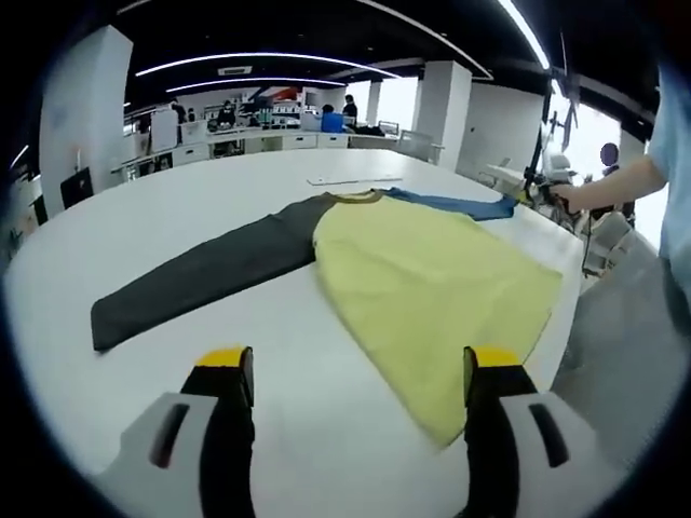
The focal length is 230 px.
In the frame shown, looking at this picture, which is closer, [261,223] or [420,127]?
[261,223]

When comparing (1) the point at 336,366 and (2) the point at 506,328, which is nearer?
(1) the point at 336,366

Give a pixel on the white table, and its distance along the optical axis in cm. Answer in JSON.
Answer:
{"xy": [173, 205], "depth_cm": 37.6}

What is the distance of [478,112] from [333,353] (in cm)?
571.9

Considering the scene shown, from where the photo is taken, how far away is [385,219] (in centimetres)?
38.3

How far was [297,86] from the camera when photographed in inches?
219.09

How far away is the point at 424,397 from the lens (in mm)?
137

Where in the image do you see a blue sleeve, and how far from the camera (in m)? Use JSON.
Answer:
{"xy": [459, 203], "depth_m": 0.531}

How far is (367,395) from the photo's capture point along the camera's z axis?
0.138m

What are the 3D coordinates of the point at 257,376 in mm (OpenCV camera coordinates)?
(-72, 90, 139)

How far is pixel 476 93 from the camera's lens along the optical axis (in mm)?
3728

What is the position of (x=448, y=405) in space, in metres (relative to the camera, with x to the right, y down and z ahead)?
(0.069, 0.112, 0.131)

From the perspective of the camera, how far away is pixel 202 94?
157.72 inches

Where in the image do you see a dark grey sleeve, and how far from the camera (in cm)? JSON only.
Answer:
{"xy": [205, 275], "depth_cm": 21.8}

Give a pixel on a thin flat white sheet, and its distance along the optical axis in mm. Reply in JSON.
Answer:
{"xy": [351, 179], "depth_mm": 590}

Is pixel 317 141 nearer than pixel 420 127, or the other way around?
pixel 317 141

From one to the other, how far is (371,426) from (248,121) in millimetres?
6414

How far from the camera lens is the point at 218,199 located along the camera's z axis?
0.413 meters

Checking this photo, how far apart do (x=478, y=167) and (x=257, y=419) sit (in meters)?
5.534

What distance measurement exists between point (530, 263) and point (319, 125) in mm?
2843

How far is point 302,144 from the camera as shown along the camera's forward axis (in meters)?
2.184
